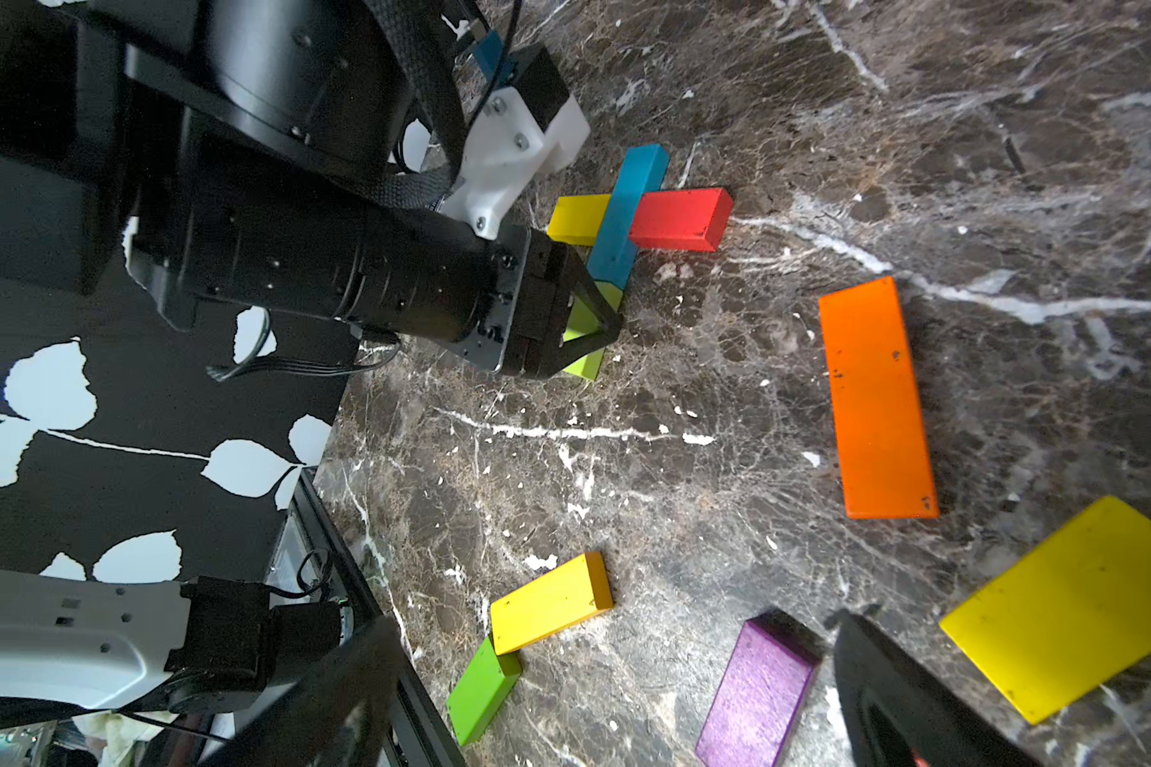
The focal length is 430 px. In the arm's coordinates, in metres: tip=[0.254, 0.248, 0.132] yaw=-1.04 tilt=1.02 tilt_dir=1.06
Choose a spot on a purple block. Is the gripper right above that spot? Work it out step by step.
Purple block: at (769, 669)
Where the gripper would land: (793, 608)
Error right in the picture: about -0.008 m
Error up in the picture: about -0.021 m
Picture right, in the arm's axes = (cos(yaw), sin(yaw)) = (cos(-1.04), sin(-1.04)) = (0.506, -0.862)
Picture up, in the arm's axes = (-sin(yaw), cos(yaw)) = (0.862, 0.506)
Move = error right * picture right + error up * picture up = -0.008 * (0.506, -0.862) + (-0.021) * (0.862, 0.506) = (-0.022, -0.004) m
Goal = tip + move = (0.254, 0.248) + (-0.022, -0.004) = (0.232, 0.244) m
Distance to move = sqrt((-0.022)^2 + (-0.004)^2) = 0.022 m
Lined up (within 0.02 m)? 0.022 >= 0.02, so no
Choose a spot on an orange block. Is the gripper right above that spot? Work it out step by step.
Orange block: at (876, 401)
Where the gripper would land: (793, 608)
Error right in the picture: about 0.048 m
Error up in the picture: about 0.072 m
Picture right, in the arm's axes = (cos(yaw), sin(yaw)) = (cos(-1.04), sin(-1.04)) = (0.506, -0.862)
Picture up, in the arm's axes = (-sin(yaw), cos(yaw)) = (0.862, 0.506)
Move = error right * picture right + error up * picture up = 0.048 * (0.506, -0.862) + 0.072 * (0.862, 0.506) = (0.086, -0.005) m
Goal = tip + move = (0.254, 0.248) + (0.086, -0.005) = (0.340, 0.243) m
Distance to move = sqrt(0.086^2 + (-0.005)^2) = 0.086 m
Lined up (within 0.02 m)? 0.086 >= 0.02, so no
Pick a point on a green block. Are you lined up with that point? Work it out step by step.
Green block: at (492, 672)
Where the gripper would land: (793, 608)
Error right in the picture: about -0.186 m
Error up in the picture: about -0.044 m
Picture right, in the arm's axes = (cos(yaw), sin(yaw)) = (cos(-1.04), sin(-1.04)) = (0.506, -0.862)
Picture up, in the arm's axes = (-sin(yaw), cos(yaw)) = (0.862, 0.506)
Move = error right * picture right + error up * picture up = -0.186 * (0.506, -0.862) + (-0.044) * (0.862, 0.506) = (-0.132, 0.138) m
Goal = tip + move = (0.254, 0.248) + (-0.132, 0.138) = (0.122, 0.386) m
Distance to move = sqrt((-0.132)^2 + 0.138^2) = 0.191 m
Lined up (within 0.02 m)? 0.191 >= 0.02, so no
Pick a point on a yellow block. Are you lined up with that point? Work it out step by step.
Yellow block: at (1110, 589)
Where the gripper would land: (793, 608)
Error right in the picture: about 0.093 m
Error up in the picture: about 0.009 m
Picture right, in the arm's axes = (cos(yaw), sin(yaw)) = (cos(-1.04), sin(-1.04)) = (0.506, -0.862)
Picture up, in the arm's axes = (-sin(yaw), cos(yaw)) = (0.862, 0.506)
Move = error right * picture right + error up * picture up = 0.093 * (0.506, -0.862) + 0.009 * (0.862, 0.506) = (0.055, -0.076) m
Goal = tip + move = (0.254, 0.248) + (0.055, -0.076) = (0.309, 0.172) m
Distance to move = sqrt(0.055^2 + (-0.076)^2) = 0.094 m
Lined up (within 0.02 m)? 0.094 >= 0.02, so no
